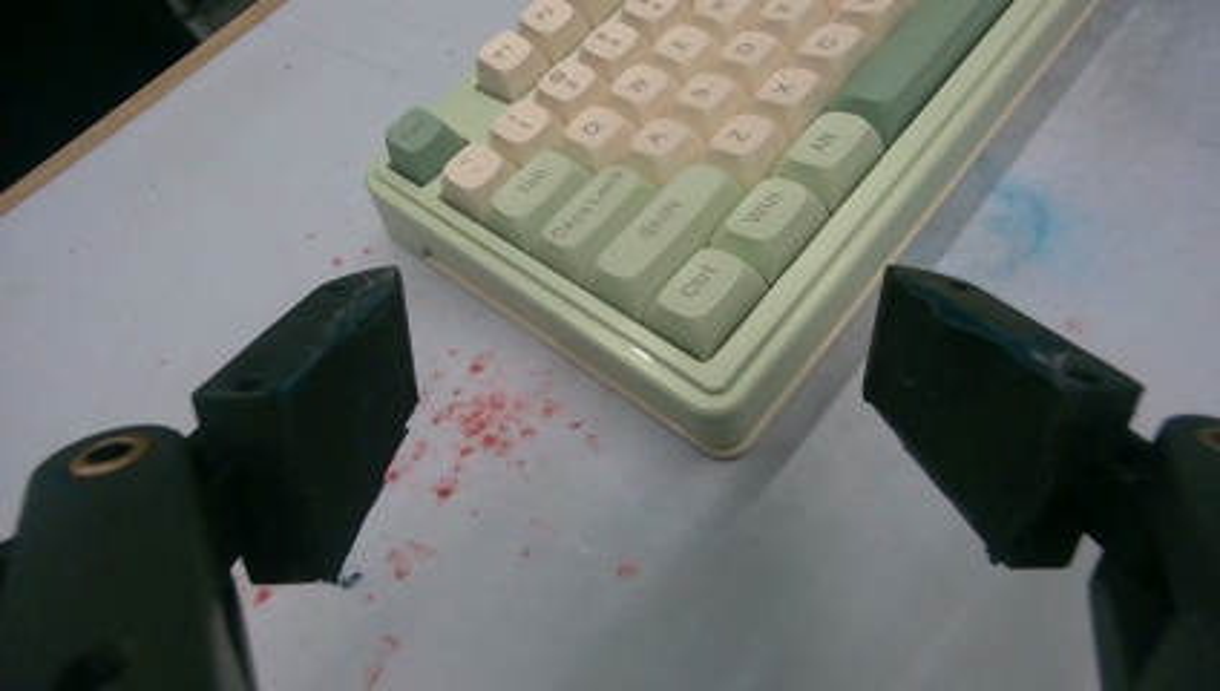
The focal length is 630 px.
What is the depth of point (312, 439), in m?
0.074
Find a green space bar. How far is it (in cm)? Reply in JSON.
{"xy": [907, 67], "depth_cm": 14.9}
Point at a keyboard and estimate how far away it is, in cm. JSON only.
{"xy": [680, 168], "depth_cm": 15.6}
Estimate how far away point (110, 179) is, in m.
0.312
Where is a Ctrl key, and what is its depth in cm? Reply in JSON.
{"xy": [709, 295], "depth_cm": 13.0}
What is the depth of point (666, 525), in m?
0.136
